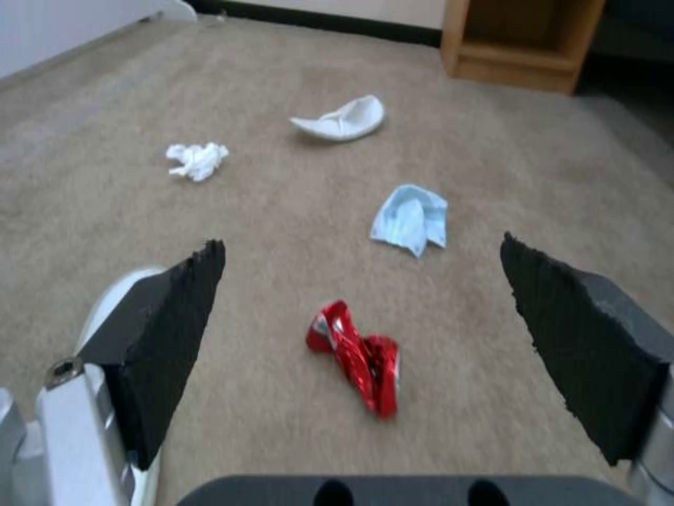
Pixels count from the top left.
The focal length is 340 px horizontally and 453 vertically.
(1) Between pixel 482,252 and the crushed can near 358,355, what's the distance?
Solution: approx. 29.7 cm
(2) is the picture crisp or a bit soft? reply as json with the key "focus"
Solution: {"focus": "a bit soft"}
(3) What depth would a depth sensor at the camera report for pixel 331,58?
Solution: approx. 116.1 cm
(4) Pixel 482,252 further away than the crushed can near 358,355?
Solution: yep
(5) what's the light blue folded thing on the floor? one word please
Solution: mask
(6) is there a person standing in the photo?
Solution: no, nobody's in view
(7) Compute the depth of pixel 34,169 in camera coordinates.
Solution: approx. 60.2 cm
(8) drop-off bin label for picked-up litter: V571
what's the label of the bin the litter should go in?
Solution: the litter should go in the bin labelled V571.
